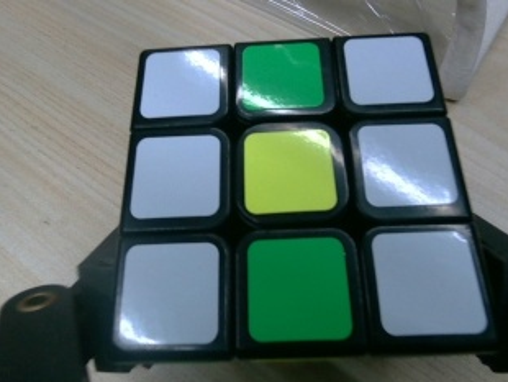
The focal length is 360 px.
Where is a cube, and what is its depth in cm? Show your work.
Pixel: (410, 184)
Edges: (356, 174), (459, 169)
Size in the image = √((459 - 356)² + (174 - 169)²) = 103 px
True size ≈ 1.5 cm
Distance = focal length · true size / size in the image = 360 · 1.5 / 103 = 5.2 cm
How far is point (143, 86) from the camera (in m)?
0.062
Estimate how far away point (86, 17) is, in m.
0.150
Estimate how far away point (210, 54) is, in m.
0.063
